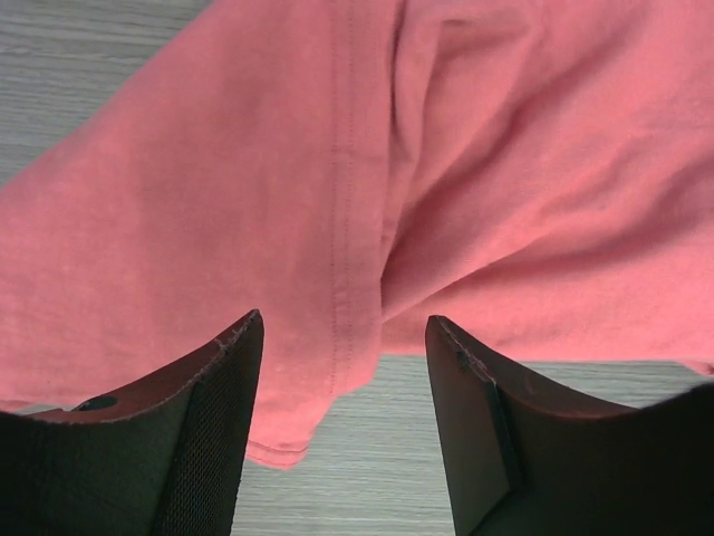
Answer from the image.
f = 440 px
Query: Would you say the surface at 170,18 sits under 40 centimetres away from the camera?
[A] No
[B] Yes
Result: B
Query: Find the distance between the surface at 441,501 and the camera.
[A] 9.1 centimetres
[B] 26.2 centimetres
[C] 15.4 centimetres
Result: B
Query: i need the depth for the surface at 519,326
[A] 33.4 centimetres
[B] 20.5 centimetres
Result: B
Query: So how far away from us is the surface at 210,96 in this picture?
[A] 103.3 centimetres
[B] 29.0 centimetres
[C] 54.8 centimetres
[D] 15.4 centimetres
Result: D
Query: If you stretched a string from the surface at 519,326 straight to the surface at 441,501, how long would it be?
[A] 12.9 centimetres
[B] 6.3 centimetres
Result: A
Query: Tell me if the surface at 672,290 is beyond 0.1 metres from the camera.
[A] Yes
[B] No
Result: A
